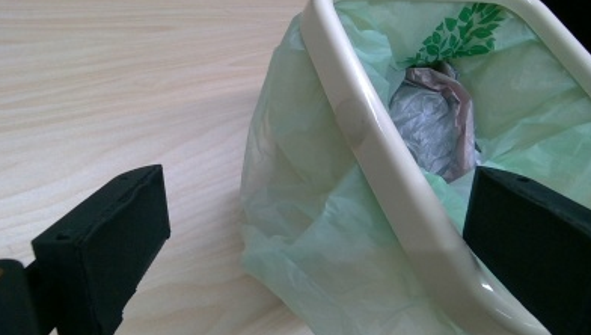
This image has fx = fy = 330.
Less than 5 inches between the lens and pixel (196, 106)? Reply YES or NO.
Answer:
NO
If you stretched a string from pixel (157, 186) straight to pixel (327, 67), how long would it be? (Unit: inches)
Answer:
3.1 inches
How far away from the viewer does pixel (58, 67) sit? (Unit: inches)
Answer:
9.6 inches
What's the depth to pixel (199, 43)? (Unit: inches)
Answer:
11.9 inches
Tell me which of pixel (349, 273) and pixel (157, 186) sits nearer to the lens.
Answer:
Pixel (157, 186)
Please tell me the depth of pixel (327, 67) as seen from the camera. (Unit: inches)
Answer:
5.1 inches
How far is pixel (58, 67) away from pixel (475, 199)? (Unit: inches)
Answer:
11.6 inches
